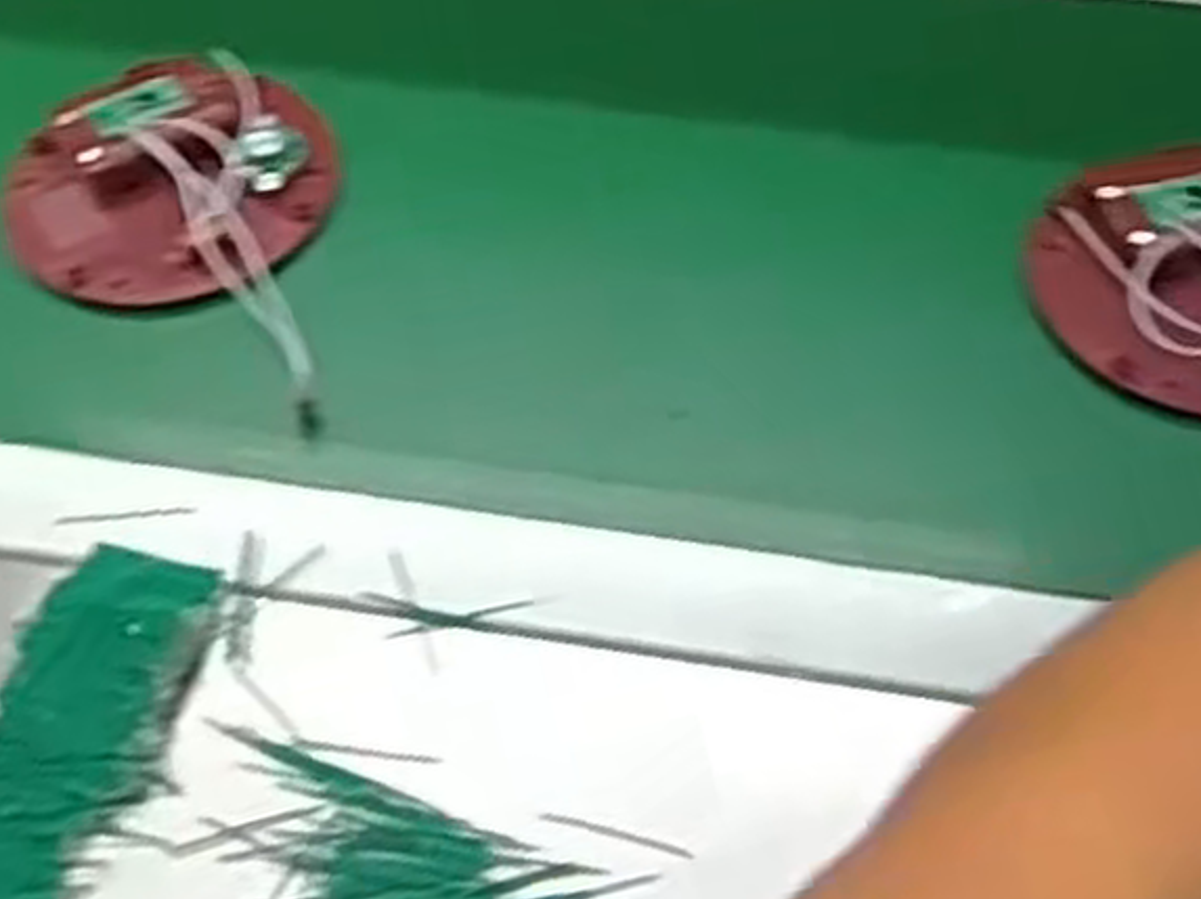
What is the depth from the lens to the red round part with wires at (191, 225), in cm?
61.2
